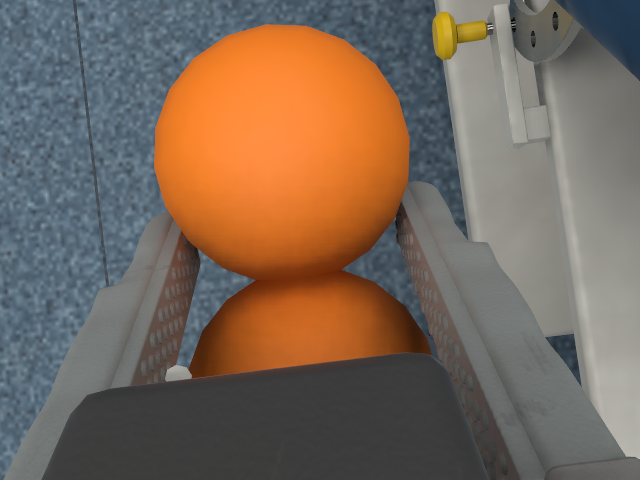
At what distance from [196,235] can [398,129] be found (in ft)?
0.165

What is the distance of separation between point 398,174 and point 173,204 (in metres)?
0.050

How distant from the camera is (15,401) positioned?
1.189 m

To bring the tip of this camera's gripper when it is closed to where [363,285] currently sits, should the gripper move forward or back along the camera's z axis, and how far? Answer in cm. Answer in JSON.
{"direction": "back", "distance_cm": 2.7}

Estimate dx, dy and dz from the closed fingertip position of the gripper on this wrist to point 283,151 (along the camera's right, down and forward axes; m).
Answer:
(0.000, -0.013, -0.049)

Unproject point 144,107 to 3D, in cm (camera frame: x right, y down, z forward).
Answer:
(-34.0, -25.7, 118.7)

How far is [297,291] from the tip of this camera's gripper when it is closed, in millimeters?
37

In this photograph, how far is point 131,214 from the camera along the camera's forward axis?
1.182 meters

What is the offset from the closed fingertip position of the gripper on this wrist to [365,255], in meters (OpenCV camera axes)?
(0.092, 0.033, 0.973)

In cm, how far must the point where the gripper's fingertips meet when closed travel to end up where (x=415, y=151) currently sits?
100.2

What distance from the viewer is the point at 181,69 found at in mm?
1183

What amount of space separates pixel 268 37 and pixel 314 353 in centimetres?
6.7

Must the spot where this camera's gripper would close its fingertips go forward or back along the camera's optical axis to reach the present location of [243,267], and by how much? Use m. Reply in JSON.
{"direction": "back", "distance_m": 0.031}

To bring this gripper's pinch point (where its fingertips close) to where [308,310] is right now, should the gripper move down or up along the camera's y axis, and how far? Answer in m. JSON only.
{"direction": "down", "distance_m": 0.019}

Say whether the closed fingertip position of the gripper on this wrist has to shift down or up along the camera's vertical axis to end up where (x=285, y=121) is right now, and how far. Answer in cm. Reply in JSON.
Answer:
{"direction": "up", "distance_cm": 1.9}

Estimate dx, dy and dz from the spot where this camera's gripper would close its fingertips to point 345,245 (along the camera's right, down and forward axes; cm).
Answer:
(1.2, 0.5, -3.5)

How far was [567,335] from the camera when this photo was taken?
1.107m

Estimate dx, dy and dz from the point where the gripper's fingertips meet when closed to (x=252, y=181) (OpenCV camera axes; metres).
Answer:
(-0.007, -0.007, -0.048)

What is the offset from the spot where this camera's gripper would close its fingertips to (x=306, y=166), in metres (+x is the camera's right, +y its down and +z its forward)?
(0.004, -0.010, -0.048)

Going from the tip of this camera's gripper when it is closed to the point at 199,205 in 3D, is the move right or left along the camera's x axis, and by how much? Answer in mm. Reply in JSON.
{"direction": "left", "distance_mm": 18}
